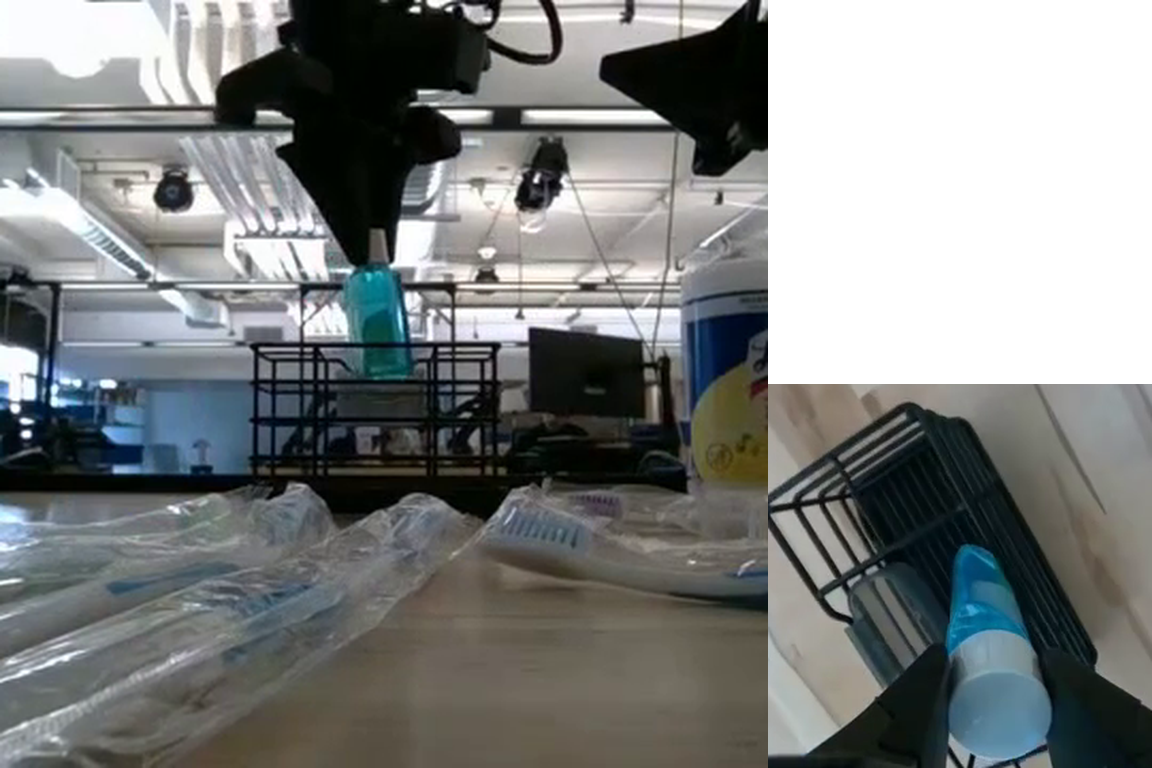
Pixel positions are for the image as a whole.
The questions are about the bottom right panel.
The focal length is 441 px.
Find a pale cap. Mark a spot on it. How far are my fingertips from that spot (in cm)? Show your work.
Where the fingertips would meet: pixel (994, 665), depth ≈ 11.0 cm
Pale cap: pixel (984, 646), depth ≈ 9.6 cm
Ahead = object depth - fingertip depth = 9.6 - 11.0 = -1.4 cm
Right of the fingertips ≈ -0.3 cm
Down from the fingertips ≈ -0.6 cm
Straight-line distance = √(ahead² + right² + down²) = √((-1.4)² + (-0.3)² + (-0.6)²) = 1.6 cm
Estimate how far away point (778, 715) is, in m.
0.32
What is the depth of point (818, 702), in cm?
31.3
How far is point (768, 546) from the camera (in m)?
0.29
